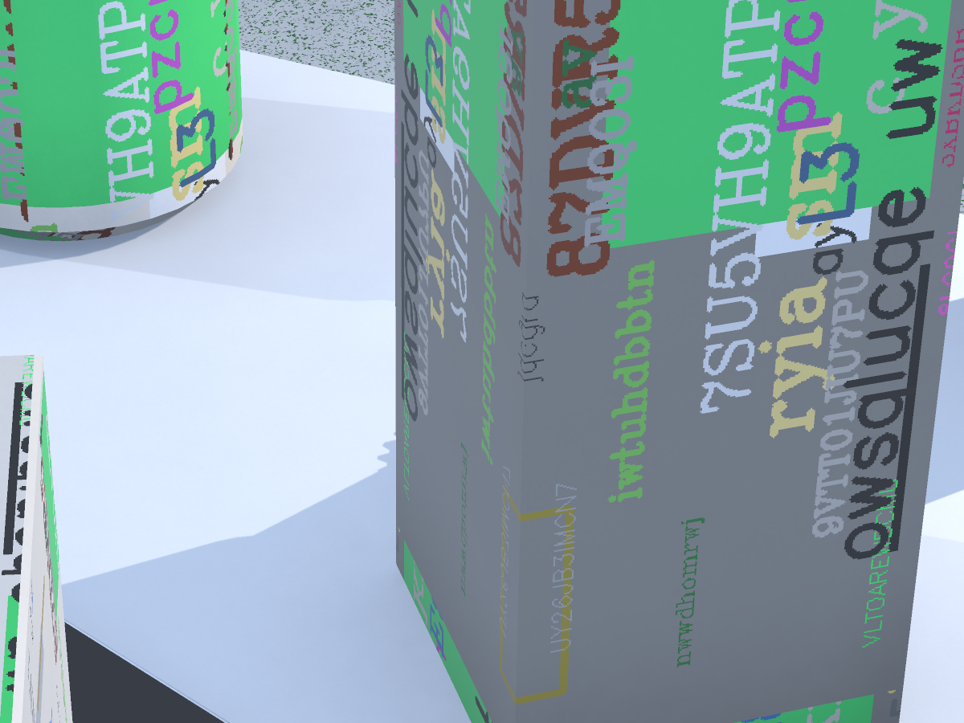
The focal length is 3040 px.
> Not the pixel distance, the real one: how far is the spot at pixel (658,671) from the spot at pixel (894,700)?
4.8 centimetres
> Need to know if the spot at pixel (658,671) is further from the camera than the spot at pixel (379,426).
no
> which one closer to camera, the spot at pixel (894,700) or the spot at pixel (17,85)?
the spot at pixel (894,700)
